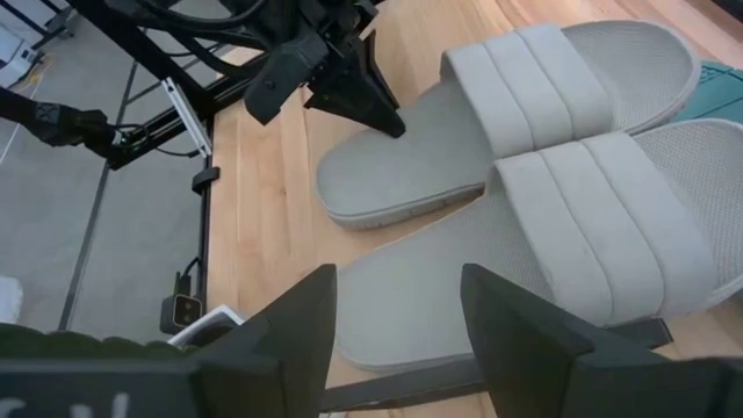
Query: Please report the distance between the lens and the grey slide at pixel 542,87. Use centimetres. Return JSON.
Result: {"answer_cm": 22}
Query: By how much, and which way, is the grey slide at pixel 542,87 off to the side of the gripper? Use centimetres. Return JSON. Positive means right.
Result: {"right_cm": 9}
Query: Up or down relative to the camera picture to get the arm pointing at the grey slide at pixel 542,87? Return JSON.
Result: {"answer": "up"}
